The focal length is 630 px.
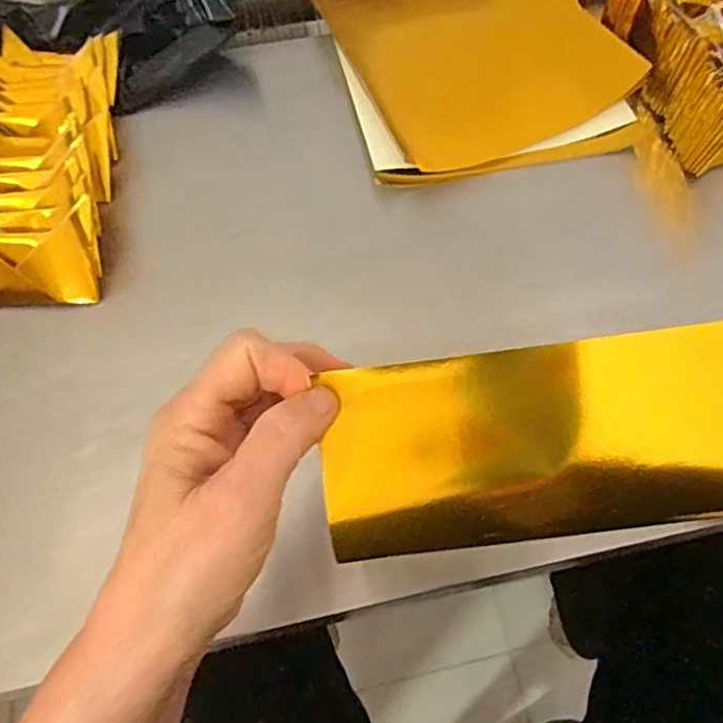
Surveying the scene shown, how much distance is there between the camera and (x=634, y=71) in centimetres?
47.0

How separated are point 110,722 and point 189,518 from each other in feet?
0.246

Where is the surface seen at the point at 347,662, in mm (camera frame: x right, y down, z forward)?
(-18, 467, 1015)

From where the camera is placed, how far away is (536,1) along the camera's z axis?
538 mm

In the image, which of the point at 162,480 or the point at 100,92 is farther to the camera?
the point at 100,92

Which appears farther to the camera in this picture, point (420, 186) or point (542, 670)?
point (542, 670)

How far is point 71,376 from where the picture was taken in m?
0.436

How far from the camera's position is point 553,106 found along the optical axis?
0.470 m

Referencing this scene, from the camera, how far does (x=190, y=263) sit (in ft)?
1.552

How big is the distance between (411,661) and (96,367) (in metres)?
0.799

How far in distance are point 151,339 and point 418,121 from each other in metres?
0.252

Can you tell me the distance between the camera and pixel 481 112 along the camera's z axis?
18.70 inches

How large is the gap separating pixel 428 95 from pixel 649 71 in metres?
0.178

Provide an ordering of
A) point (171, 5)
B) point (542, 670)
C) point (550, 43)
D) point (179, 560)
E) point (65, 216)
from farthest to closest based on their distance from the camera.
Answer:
1. point (542, 670)
2. point (171, 5)
3. point (550, 43)
4. point (65, 216)
5. point (179, 560)

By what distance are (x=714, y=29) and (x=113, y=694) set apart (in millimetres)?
556

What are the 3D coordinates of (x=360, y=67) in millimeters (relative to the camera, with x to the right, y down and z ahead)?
(0, -237, 497)

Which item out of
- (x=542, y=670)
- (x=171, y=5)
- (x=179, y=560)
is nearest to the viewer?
(x=179, y=560)

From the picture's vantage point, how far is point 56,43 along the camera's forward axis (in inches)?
21.66

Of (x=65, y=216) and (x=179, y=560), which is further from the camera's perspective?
(x=65, y=216)

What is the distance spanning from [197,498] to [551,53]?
17.85 inches

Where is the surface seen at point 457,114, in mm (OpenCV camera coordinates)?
(74, -191, 474)

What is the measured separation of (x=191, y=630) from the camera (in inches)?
9.12

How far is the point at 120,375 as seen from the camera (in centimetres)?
43.5
